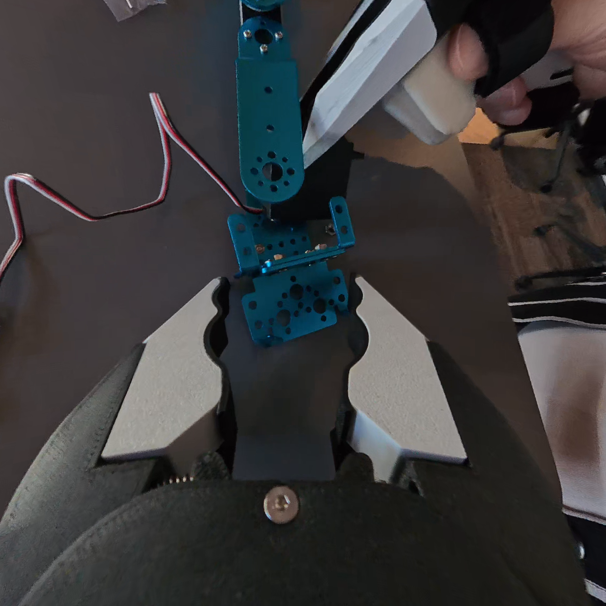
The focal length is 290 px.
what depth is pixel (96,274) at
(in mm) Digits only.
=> 142
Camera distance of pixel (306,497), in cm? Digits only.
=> 5.1
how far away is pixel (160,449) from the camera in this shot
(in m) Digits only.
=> 0.061
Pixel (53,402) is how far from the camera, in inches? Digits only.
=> 4.8
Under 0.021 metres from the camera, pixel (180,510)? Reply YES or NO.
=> NO.
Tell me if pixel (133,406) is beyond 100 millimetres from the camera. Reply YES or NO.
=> NO.
